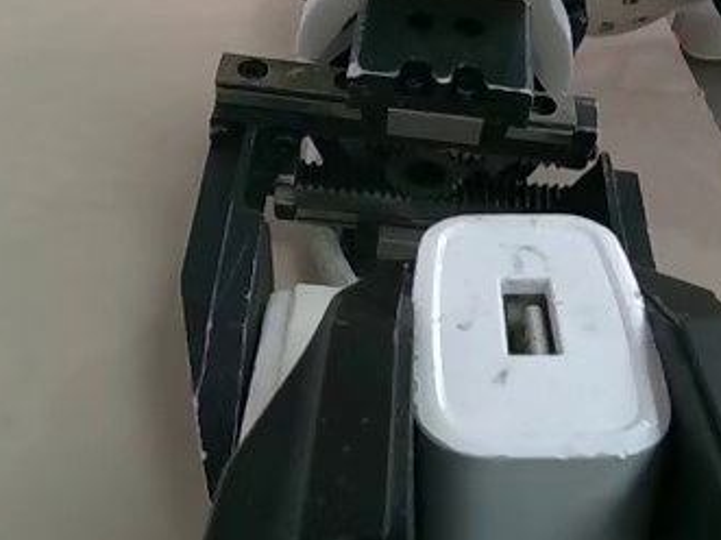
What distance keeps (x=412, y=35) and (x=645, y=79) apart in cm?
15.9

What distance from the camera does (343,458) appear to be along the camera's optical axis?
0.065 metres

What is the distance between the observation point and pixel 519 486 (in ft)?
0.227

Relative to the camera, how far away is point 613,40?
1.021ft

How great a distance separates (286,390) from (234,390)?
71mm

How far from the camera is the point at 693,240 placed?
0.753 feet

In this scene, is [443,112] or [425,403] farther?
[443,112]

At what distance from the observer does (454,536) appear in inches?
2.94

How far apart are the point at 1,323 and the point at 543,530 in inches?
5.94

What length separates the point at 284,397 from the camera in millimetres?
73

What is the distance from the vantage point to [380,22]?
16.5 centimetres

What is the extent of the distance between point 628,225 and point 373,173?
0.168 feet

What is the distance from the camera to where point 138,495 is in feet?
0.526

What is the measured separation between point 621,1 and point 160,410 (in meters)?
0.187

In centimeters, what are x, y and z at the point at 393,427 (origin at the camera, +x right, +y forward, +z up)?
(0.3, 6.8, -1.2)

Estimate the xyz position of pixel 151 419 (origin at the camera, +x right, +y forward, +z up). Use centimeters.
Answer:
(-4.0, 17.2, -2.9)

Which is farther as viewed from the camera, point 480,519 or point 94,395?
point 94,395

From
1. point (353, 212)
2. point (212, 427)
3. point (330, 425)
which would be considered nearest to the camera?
point (330, 425)

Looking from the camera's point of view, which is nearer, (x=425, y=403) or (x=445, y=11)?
(x=425, y=403)

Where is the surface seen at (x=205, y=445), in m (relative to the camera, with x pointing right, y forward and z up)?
(-0.025, 0.142, -0.028)

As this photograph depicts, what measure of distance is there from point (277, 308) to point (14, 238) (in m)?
0.100

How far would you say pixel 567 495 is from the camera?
6.9 cm

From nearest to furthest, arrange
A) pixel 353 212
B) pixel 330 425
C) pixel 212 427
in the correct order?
pixel 330 425
pixel 212 427
pixel 353 212
